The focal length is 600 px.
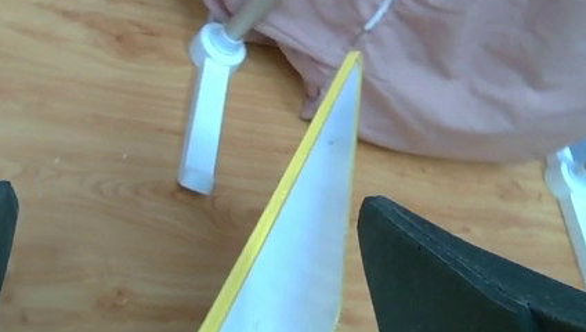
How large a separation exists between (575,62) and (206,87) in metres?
0.34

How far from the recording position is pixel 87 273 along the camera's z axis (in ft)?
1.53

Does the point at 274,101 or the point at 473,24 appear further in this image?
the point at 274,101

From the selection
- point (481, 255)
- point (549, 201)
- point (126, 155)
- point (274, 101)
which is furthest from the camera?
point (549, 201)

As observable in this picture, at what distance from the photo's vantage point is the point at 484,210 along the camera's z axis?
2.542ft

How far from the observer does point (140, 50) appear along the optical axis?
0.60 meters

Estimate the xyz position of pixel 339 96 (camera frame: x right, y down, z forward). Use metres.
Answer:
(0.025, -0.041, 0.355)

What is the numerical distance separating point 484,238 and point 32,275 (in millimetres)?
520

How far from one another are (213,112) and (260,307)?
0.34 metres

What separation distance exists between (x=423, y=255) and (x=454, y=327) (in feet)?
0.05

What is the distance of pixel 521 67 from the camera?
1.940ft

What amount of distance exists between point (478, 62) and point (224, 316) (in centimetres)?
45.3

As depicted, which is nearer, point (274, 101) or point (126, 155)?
point (126, 155)

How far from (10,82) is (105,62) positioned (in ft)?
0.33

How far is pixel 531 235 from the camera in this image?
803 millimetres

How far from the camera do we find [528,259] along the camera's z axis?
0.78 m

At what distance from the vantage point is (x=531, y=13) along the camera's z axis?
54.9 cm

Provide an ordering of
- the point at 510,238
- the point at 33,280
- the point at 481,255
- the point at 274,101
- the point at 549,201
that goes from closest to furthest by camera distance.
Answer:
the point at 481,255
the point at 33,280
the point at 274,101
the point at 510,238
the point at 549,201

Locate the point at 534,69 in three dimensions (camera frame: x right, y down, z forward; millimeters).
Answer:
(218, -90, 590)

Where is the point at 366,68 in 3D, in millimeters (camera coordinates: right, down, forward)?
(70, -97, 611)

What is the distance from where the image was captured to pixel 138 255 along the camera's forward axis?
49.7 cm

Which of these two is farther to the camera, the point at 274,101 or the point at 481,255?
the point at 274,101

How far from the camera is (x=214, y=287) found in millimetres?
524
